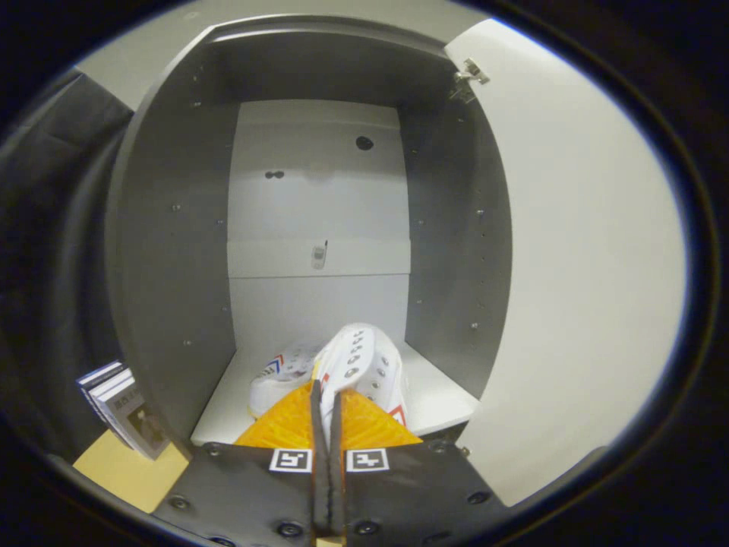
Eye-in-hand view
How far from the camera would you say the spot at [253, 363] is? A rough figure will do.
approx. 356 millimeters
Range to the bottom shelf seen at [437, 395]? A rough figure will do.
approx. 286 millimeters
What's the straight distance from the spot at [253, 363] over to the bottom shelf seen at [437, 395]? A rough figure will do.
approx. 292 millimeters
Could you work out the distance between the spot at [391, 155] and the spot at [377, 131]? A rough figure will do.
approx. 74 millimeters
